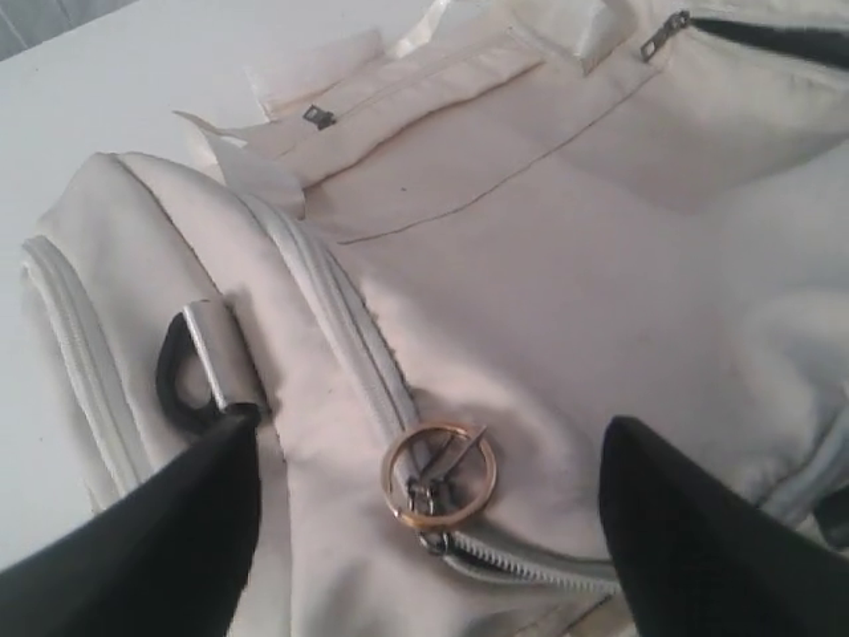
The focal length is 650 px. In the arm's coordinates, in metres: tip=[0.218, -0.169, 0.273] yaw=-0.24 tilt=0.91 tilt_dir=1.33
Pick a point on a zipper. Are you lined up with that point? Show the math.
Zipper: pixel (89, 364)
Where the gripper would land if it went straight down: (429, 521)
Error right in the image ≈ -0.105 m
Error up in the image ≈ 0.051 m
Image right, in the arm's axes = (cos(yaw), sin(yaw)) = (cos(-0.24), sin(-0.24)) = (0.971, -0.238)
Image up, in the arm's axes = (-sin(yaw), cos(yaw)) = (0.238, 0.971)
Move = error right × image right + error up × image up = -0.105 × (0.971, -0.238) + 0.051 × (0.238, 0.971) = (-0.090, 0.075) m
Goal = tip + move = (0.218, -0.169) + (-0.090, 0.075) = (0.128, -0.094) m
Distance to move = √((-0.090)² + 0.075²) = 0.117 m
Lined up (within 0.02 m)? 0.117 ≥ 0.02, so no
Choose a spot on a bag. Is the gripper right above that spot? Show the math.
Bag: pixel (523, 242)
Where the gripper would land if it went straight down: (429, 521)
Error right in the image ≈ 0.052 m
Error up in the image ≈ 0.170 m
Image right, in the arm's axes = (cos(yaw), sin(yaw)) = (cos(-0.24), sin(-0.24)) = (0.971, -0.238)
Image up, in the arm's axes = (-sin(yaw), cos(yaw)) = (0.238, 0.971)
Move = error right × image right + error up × image up = 0.052 × (0.971, -0.238) + 0.170 × (0.238, 0.971) = (0.091, 0.153) m
Goal = tip + move = (0.218, -0.169) + (0.091, 0.153) = (0.309, -0.016) m
Distance to move = √(0.091² + 0.153²) = 0.178 m
Lined up (within 0.02 m)? 0.178 ≥ 0.02, so no
